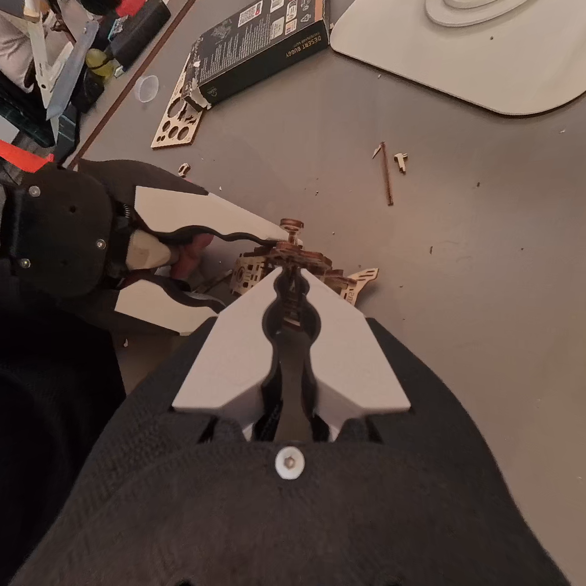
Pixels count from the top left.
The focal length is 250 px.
### how far past the point at (5, 510) is the point at (59, 125), depth-wise
[inches]
15.8 in

### What depth would a depth sensor at the camera report for the point at (61, 419) (inches)?
8.8 in

### The point at (41, 181) closer than the point at (145, 366)? (yes/no)
Yes

### Who's farther from the camera here, the point at (305, 264) or the point at (126, 383)?
The point at (126, 383)

